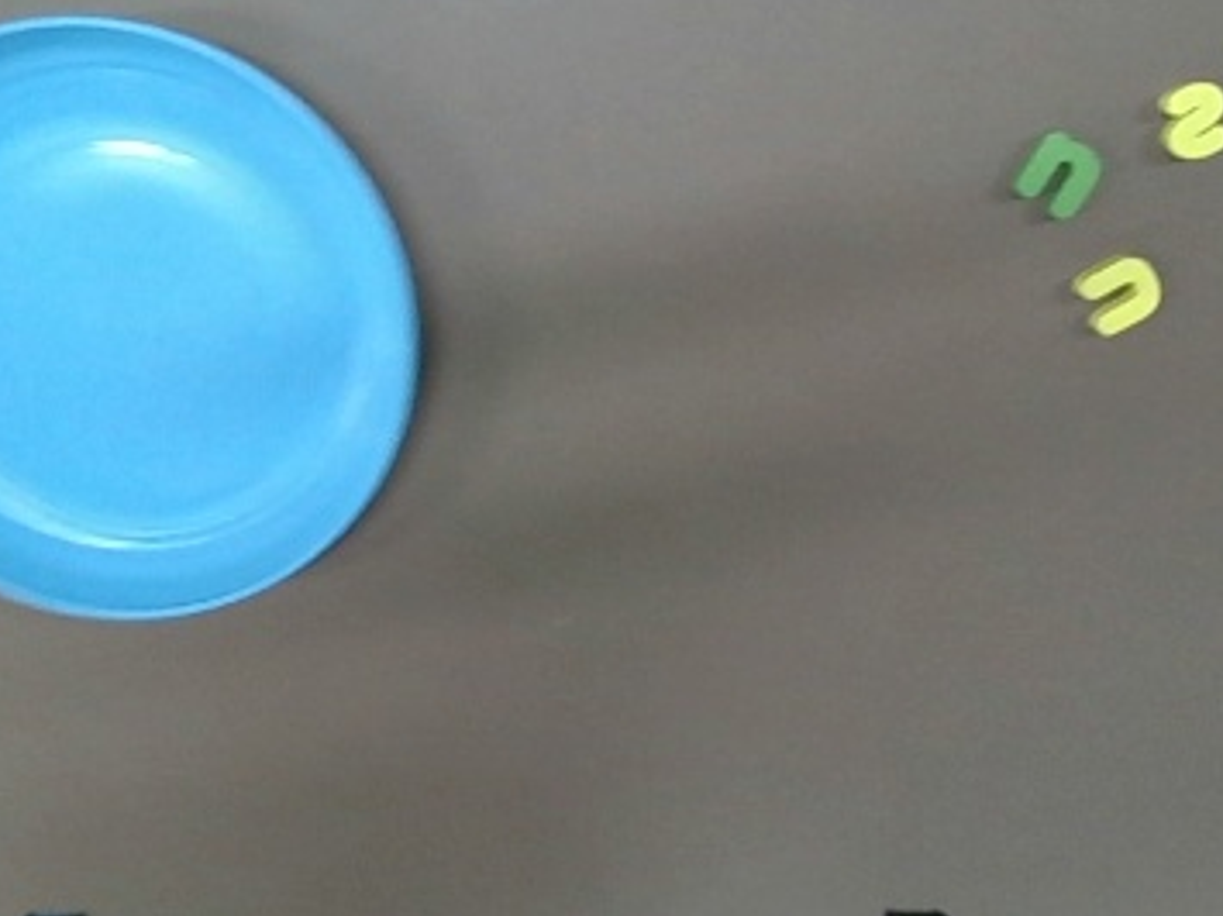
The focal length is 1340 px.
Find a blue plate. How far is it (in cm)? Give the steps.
Location: (101, 318)
Edges: (99, 18), (99, 614)
Size in pixels = 614 - 18 = 596 px
Real size ≈ 19.5 cm
Distance from the camera = focal length · real size / size in pixels = 1340 · 19.5 / 596 = 43.8 cm
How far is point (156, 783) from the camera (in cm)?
50.0
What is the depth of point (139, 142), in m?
0.427
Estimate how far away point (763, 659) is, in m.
0.494
